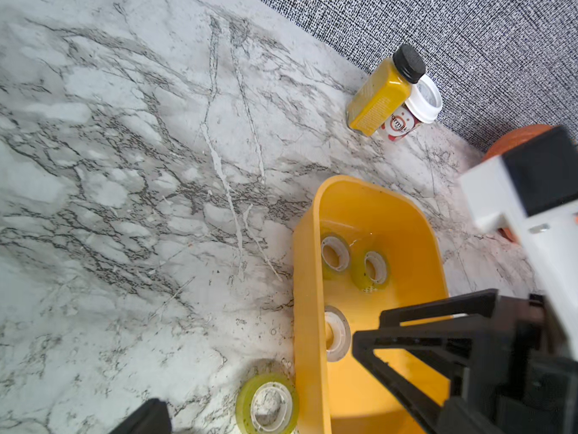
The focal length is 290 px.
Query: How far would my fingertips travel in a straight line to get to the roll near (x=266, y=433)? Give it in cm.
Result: I'd put it at 14.1cm.
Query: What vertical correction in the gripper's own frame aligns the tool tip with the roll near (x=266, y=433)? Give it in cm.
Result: Shift 12.0cm down.
